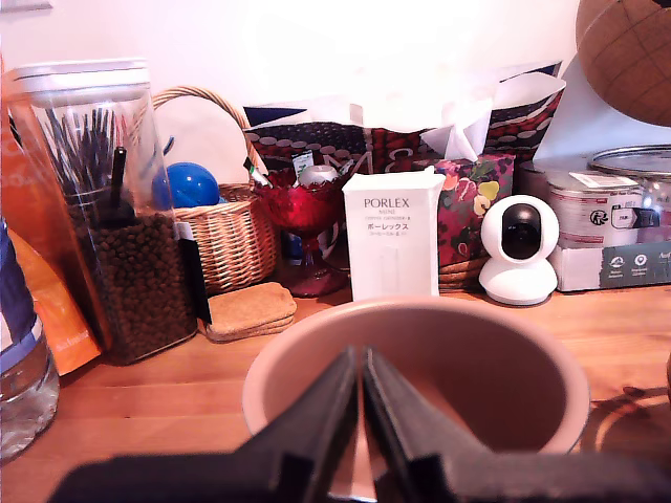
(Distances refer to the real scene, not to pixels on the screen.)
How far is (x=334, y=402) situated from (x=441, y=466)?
44 millimetres

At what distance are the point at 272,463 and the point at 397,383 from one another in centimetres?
5.4

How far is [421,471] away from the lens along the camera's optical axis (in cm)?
6.5

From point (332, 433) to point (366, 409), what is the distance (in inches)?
1.11

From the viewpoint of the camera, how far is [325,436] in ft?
0.278

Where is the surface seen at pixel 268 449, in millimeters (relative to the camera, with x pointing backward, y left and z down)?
(-80, 12, 34)

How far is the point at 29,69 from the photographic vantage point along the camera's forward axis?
0.317 metres

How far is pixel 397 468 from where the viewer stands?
8.1 centimetres

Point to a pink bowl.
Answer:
(524, 389)

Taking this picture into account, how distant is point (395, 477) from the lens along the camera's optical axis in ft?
0.277

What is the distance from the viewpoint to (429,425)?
0.087 m

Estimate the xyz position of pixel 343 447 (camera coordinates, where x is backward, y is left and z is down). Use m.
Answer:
(-0.100, -0.001, 0.042)

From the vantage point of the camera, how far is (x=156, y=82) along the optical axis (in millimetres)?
634

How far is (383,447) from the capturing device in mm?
95
